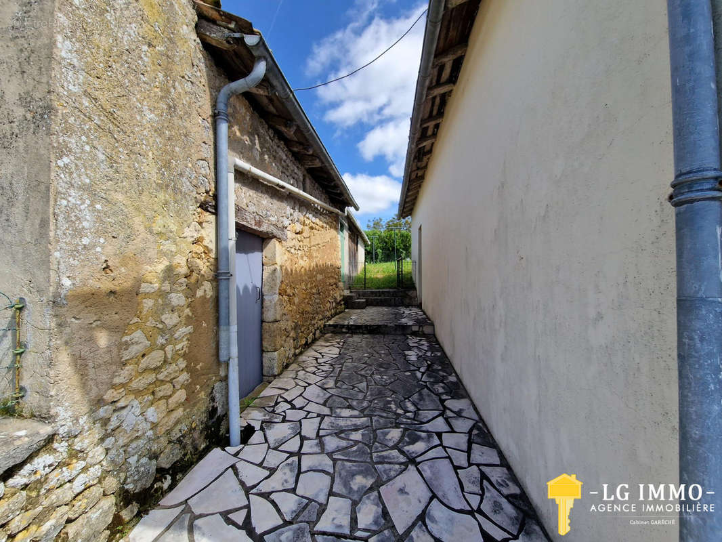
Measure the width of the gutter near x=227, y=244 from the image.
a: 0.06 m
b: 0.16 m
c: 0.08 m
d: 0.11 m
d
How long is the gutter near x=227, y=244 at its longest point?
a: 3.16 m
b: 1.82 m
a
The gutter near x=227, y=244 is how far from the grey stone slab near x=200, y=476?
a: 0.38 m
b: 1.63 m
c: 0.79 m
b
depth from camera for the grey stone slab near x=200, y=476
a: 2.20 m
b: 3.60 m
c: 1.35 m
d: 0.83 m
a
